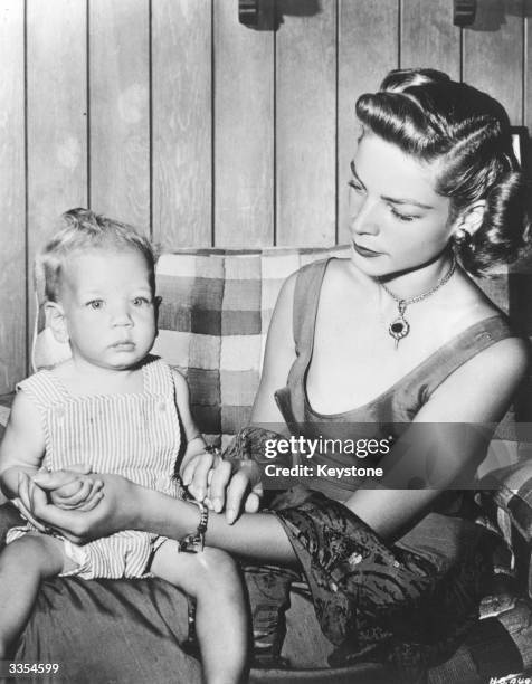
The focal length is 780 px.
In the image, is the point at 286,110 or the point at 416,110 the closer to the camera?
the point at 416,110

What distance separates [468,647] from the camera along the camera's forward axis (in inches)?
31.6

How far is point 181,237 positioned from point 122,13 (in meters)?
0.33

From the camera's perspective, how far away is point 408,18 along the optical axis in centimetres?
110

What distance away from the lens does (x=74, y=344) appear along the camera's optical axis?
89cm

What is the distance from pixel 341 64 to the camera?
1.14 m

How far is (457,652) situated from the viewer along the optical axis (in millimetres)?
799

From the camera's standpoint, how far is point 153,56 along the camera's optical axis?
1.15 m

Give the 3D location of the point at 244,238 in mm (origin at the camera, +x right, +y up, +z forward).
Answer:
(-34, 161, 1223)

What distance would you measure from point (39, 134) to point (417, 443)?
0.70 metres

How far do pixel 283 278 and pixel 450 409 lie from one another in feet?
1.21

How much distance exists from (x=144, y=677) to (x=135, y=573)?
10 cm

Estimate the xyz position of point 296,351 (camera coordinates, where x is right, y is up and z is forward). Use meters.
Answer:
(0.04, -0.01, 0.99)

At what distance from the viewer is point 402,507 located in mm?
844

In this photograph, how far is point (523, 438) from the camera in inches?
40.4

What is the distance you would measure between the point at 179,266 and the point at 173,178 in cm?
15

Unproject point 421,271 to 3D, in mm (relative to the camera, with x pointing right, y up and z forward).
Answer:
(186, 85, 933)

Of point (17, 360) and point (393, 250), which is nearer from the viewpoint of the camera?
point (393, 250)

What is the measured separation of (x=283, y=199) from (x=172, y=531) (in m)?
0.60

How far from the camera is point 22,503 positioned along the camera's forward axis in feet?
2.61

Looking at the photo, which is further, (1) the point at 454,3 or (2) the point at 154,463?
(1) the point at 454,3
